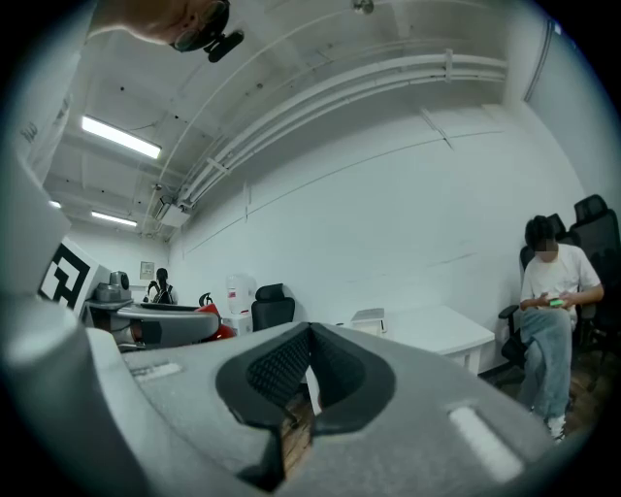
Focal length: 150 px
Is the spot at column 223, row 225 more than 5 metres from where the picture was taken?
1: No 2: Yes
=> 1
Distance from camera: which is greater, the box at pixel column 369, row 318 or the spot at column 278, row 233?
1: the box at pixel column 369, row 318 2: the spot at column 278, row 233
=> 2
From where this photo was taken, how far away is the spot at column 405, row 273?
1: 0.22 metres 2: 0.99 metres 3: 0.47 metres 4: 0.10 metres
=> 2
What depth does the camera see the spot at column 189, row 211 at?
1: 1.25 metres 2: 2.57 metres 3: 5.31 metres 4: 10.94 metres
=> 2
